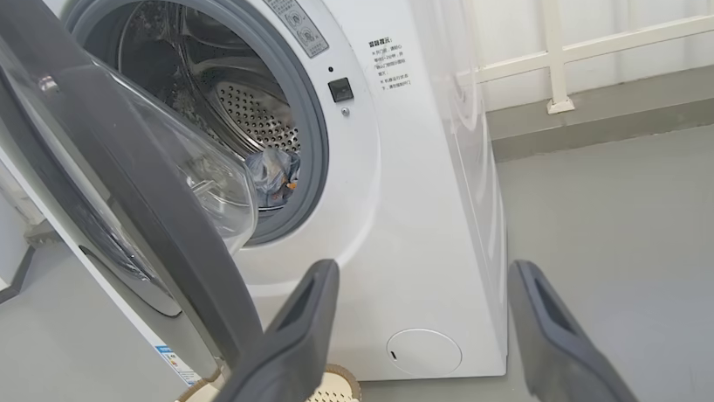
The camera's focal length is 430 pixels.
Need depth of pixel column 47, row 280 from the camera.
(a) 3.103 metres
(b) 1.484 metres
b
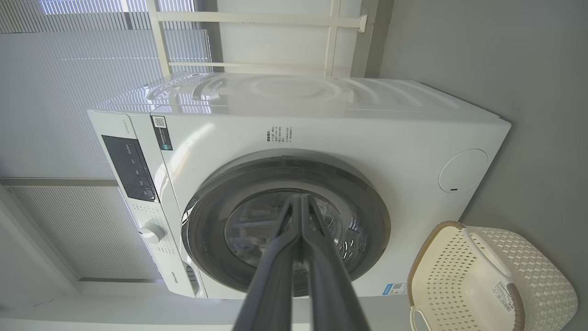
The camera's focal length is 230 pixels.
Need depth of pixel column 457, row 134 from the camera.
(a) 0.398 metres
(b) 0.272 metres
a
